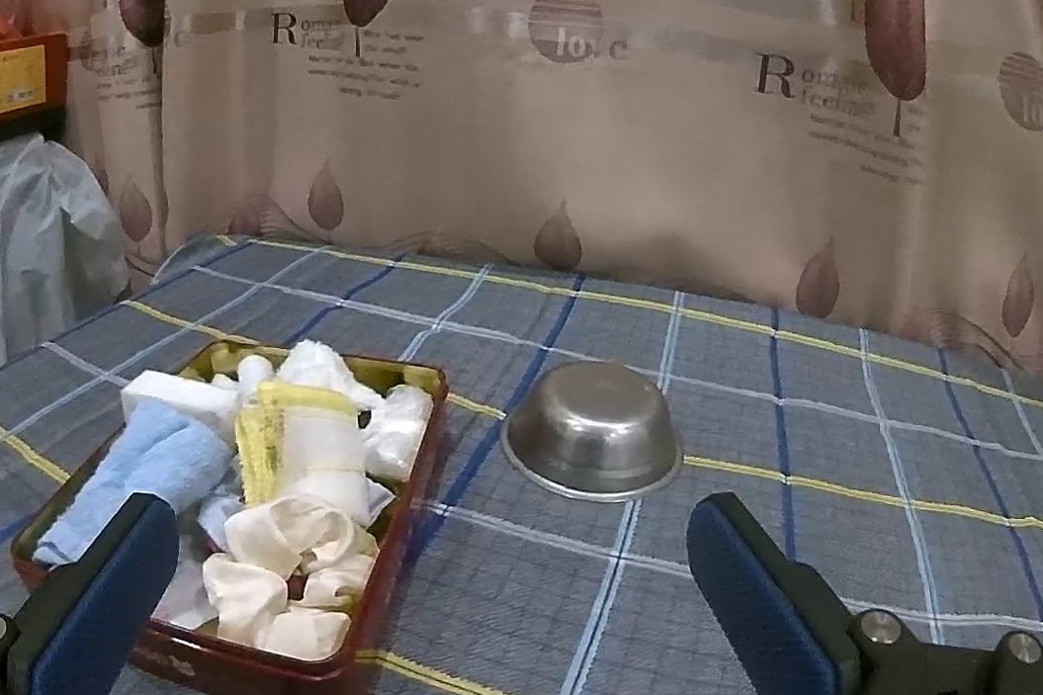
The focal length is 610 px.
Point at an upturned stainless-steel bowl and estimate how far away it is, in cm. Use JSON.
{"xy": [589, 435], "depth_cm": 35.9}
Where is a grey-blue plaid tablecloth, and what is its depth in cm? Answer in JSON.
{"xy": [881, 540], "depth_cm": 29.2}
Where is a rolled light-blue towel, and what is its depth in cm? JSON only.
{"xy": [150, 476], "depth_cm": 26.4}
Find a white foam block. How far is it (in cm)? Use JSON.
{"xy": [174, 395], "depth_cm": 31.5}
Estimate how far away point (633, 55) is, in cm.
51.6
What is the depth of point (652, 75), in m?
0.517
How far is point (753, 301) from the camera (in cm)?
57.1
